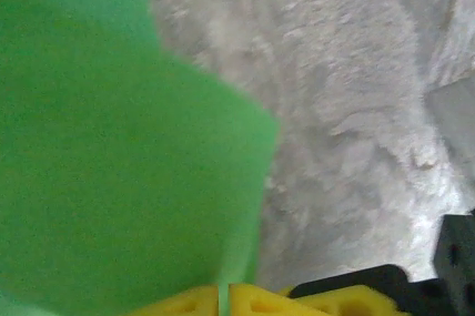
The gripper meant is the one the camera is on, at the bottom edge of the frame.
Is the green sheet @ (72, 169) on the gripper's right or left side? left
